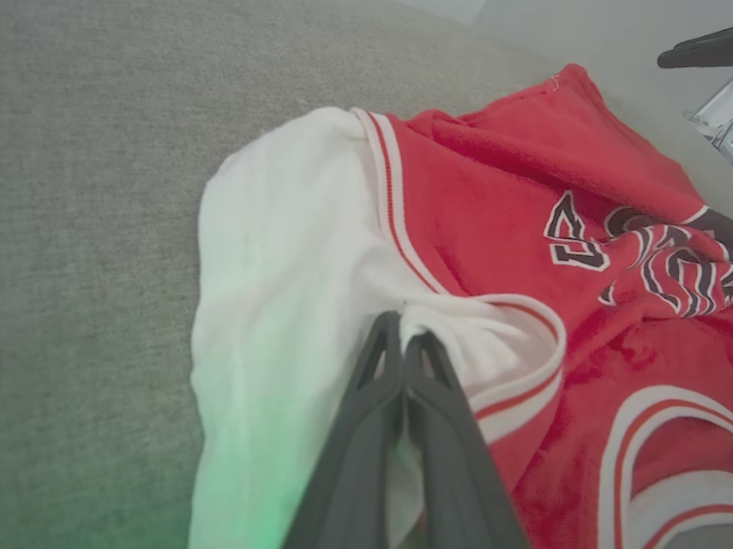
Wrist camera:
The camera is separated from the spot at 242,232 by 124 mm.
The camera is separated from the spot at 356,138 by 146 mm.
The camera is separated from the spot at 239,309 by 113 mm.
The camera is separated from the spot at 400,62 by 227 mm.
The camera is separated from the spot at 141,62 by 158 mm.
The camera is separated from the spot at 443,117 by 201 mm.
